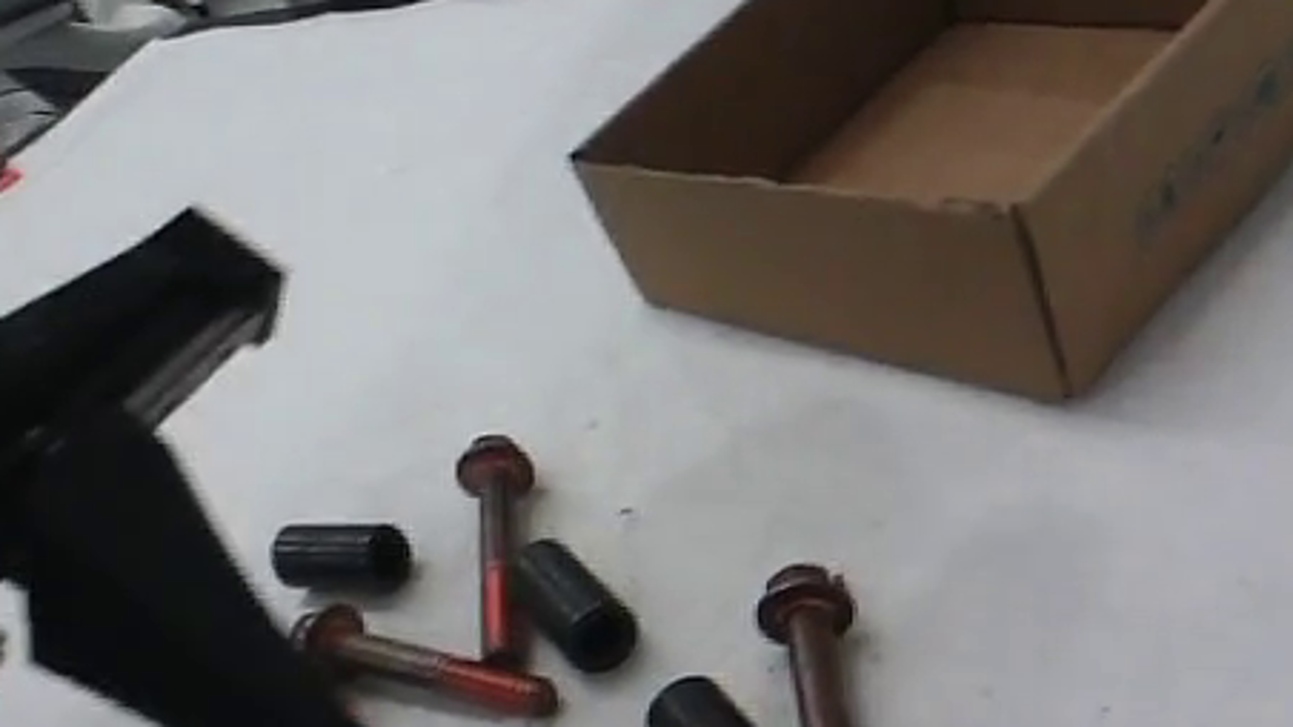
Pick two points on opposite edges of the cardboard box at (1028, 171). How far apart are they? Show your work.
Real span ~ 18.6 cm
Edges: (576, 171), (1282, 171)
Span in pixels = 1282 - 576 = 706 px
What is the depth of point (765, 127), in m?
0.436
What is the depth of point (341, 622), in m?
0.356
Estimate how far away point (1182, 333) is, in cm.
33.3
